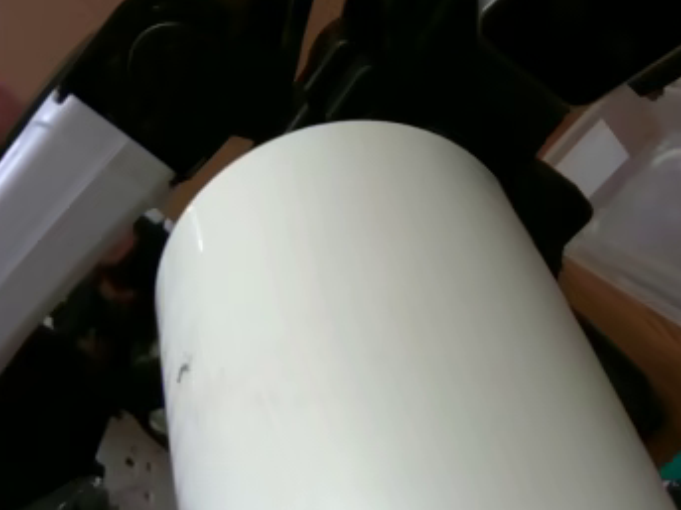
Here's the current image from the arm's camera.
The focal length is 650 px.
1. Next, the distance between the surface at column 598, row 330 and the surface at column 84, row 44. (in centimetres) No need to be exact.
The distance separating the surface at column 598, row 330 and the surface at column 84, row 44 is roughly 55 centimeters.
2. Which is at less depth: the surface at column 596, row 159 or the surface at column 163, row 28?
Depth-wise, of the surface at column 596, row 159 and the surface at column 163, row 28, the nearer is the surface at column 163, row 28.
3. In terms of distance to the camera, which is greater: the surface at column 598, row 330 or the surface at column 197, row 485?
In terms of distance to the camera, between the surface at column 598, row 330 and the surface at column 197, row 485 the larger belongs to the surface at column 598, row 330.
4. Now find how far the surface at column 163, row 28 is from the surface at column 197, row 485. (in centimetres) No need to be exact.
Measured in 3D, the distance from the surface at column 197, row 485 to the surface at column 163, row 28 is 18 centimeters.
